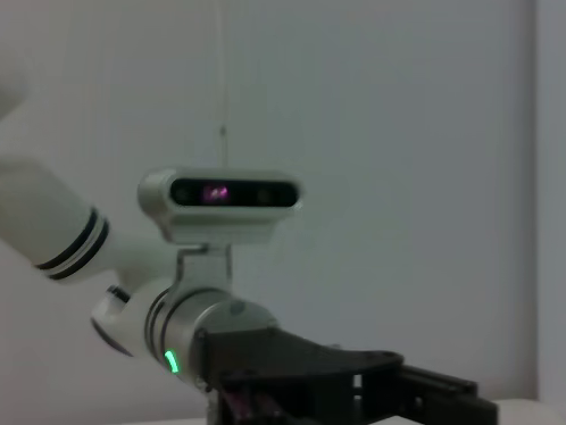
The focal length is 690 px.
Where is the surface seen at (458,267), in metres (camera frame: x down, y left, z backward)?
(0.065, -0.208, -0.820)

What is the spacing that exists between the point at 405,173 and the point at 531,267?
191mm

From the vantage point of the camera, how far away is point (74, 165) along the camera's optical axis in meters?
0.754

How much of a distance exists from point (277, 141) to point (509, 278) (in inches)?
12.70

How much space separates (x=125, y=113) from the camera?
0.753 metres

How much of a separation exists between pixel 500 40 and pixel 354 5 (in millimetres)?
173

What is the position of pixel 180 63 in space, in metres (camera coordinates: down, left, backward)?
(-0.164, 0.113, -0.753)

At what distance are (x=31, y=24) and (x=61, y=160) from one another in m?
0.146

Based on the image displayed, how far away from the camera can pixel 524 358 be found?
2.756 ft

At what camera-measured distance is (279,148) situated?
0.779 meters

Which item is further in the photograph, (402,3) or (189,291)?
(402,3)

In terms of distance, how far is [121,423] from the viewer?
2.602 ft

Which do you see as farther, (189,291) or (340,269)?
(340,269)

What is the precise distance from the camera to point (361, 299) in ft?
2.666

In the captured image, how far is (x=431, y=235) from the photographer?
2.665 feet

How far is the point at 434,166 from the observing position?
2.632 ft

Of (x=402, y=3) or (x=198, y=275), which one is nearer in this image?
(x=198, y=275)

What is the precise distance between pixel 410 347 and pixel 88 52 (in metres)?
0.499

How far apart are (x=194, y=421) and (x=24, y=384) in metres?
0.196

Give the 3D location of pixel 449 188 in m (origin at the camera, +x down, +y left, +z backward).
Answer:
(-0.029, -0.194, -0.807)

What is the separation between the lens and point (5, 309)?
76.6cm
